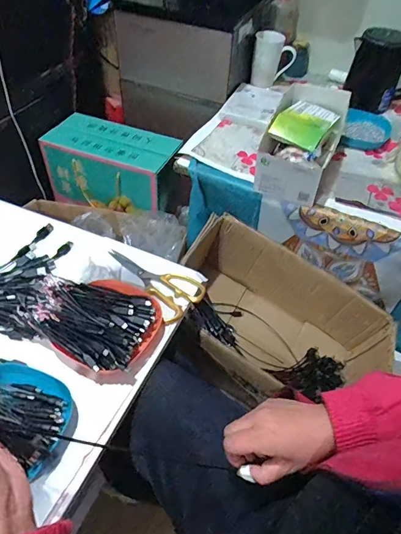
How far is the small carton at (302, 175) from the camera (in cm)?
80.5
